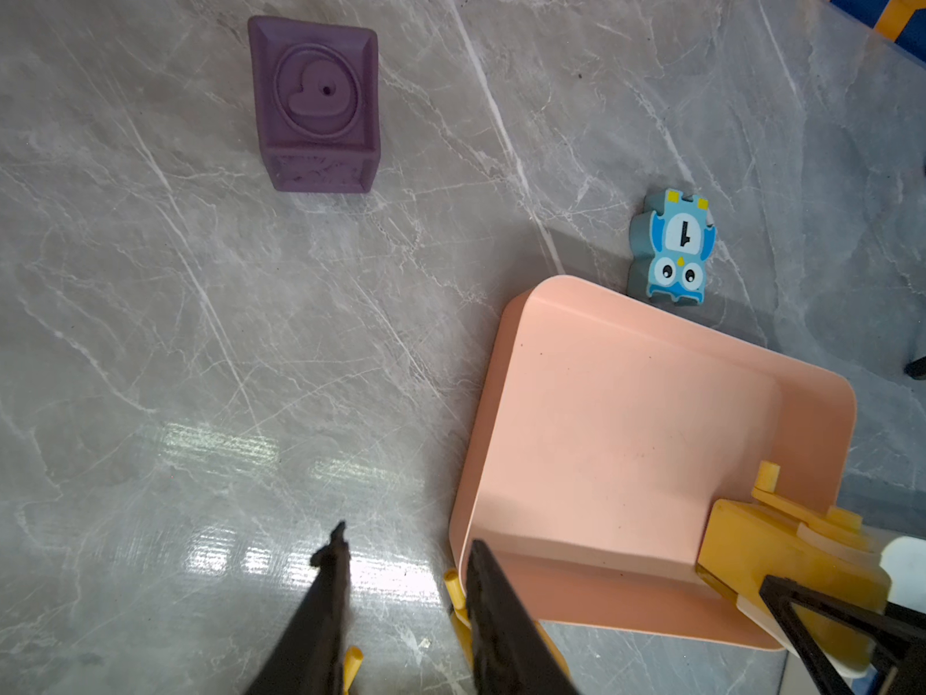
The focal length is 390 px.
Input: Does the small blue cartoon-faced toy come in narrower than 8 centimeters?
Output: Yes.
Input: Pretend the robot grabs the small blue cartoon-faced toy and brings it to the dark purple cube @ <315, 63>. Does the gripper carry it left or right in the frame?
Output: Left.
Input: Which direction, right or left, gets the dark purple cube @ <315, 63> over to the seemingly pink tray @ <635, 411>?
Output: Right.
Input: With respect to the image's vertical axis, is the dark purple cube @ <315, 63> displaced down or up from the small blue cartoon-faced toy?
Output: Up.
Input: What depth direction, closer to the camera or farther from it, takes the dark purple cube @ <315, 63> to the seemingly pink tray @ <635, 411>?
Output: Farther.
Input: The small blue cartoon-faced toy is staying where it is; to get the dark purple cube @ <315, 63> there, must it go farther from the camera or closer to it?
Output: Farther.
Input: Picture-wise, does getting the dark purple cube @ <315, 63> to the seemingly pink tray @ <635, 411> require moving it down or up?
Output: Down.
